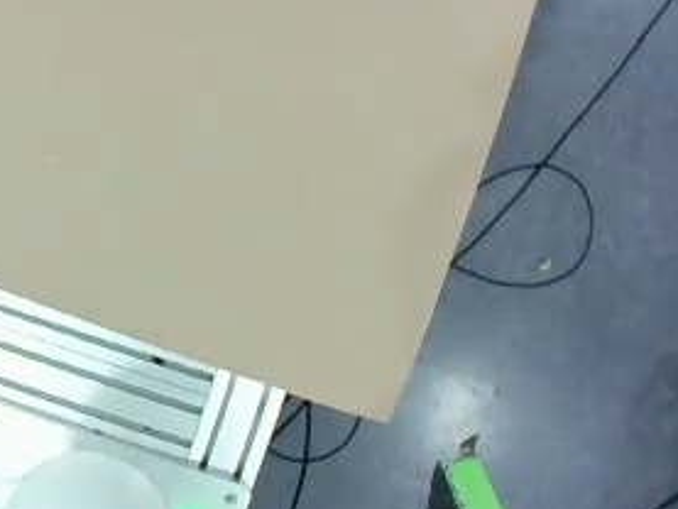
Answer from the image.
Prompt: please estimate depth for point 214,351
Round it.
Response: About 58 centimetres.

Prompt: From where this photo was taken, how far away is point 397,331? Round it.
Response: It's 59 centimetres away.

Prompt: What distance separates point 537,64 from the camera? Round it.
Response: Close to 150 centimetres.

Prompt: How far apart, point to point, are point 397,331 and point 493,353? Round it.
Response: About 97 centimetres apart.

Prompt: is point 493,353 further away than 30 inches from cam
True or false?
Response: True

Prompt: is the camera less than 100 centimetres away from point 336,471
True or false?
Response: False

